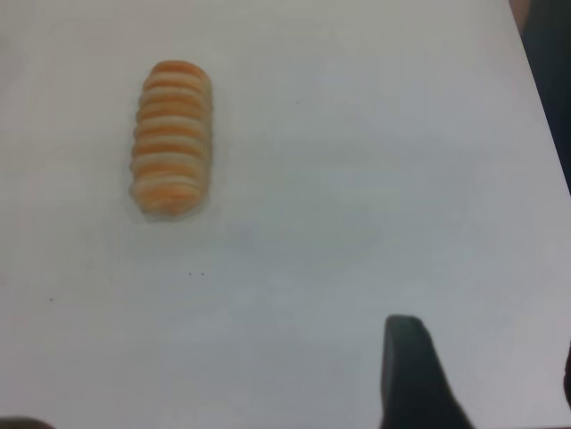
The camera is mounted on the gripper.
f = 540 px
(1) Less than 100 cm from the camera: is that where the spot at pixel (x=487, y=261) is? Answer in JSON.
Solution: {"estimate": true}
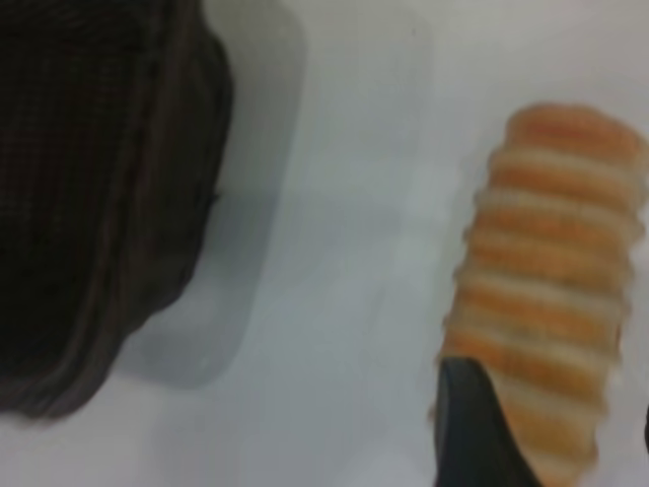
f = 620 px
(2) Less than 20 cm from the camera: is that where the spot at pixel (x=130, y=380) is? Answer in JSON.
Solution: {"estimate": false}
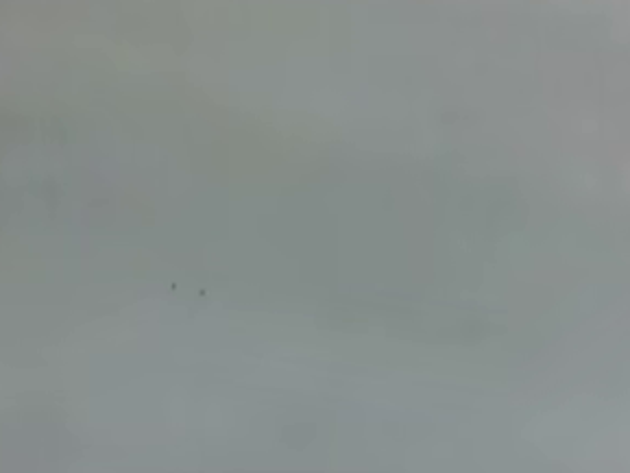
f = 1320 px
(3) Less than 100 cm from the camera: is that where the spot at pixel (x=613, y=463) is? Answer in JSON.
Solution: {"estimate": true}
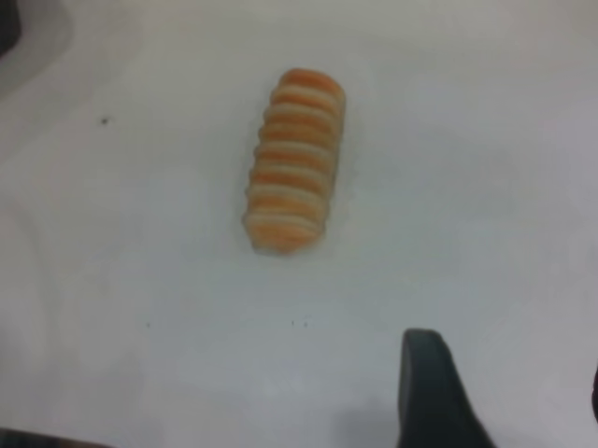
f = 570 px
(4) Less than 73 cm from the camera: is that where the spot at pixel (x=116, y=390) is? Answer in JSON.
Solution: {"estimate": true}
